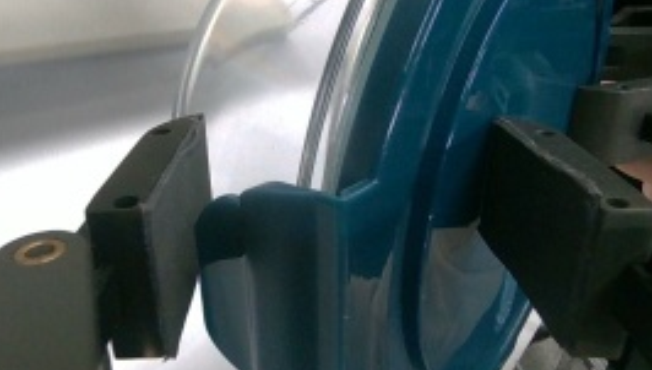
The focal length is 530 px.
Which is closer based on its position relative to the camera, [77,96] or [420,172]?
[420,172]

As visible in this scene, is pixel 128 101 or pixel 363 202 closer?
pixel 363 202

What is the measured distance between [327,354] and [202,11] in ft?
0.910

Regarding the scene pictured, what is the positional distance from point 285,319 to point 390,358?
2.5 centimetres

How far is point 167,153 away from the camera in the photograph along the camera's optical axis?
0.088m

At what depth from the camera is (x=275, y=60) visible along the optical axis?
110 millimetres

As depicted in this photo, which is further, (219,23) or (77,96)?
(77,96)

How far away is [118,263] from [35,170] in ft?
0.607

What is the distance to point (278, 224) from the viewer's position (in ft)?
0.272

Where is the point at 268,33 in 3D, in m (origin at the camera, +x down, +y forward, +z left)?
(-0.034, 0.116, 0.013)

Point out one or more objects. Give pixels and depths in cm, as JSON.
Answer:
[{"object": "dark teal lid", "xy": [479, 121], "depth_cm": 10.2}]

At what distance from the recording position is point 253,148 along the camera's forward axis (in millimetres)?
108

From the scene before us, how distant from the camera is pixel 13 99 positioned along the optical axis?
237 millimetres

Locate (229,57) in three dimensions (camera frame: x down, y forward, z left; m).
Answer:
(-0.030, 0.124, 0.023)

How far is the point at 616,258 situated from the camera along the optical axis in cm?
7.9

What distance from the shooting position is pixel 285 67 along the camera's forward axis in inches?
4.20

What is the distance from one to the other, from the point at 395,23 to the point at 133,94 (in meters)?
0.229

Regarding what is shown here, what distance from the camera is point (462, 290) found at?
0.424 ft
